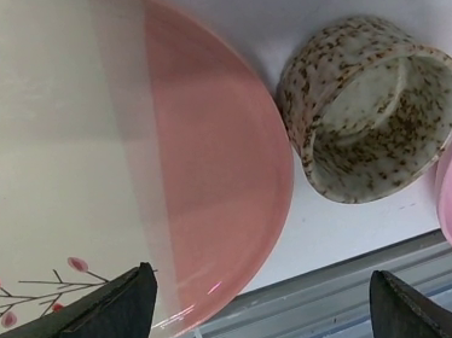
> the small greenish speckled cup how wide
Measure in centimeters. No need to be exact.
About 8 centimetres
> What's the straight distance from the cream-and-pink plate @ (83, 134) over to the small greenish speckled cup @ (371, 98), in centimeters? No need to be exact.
About 12 centimetres
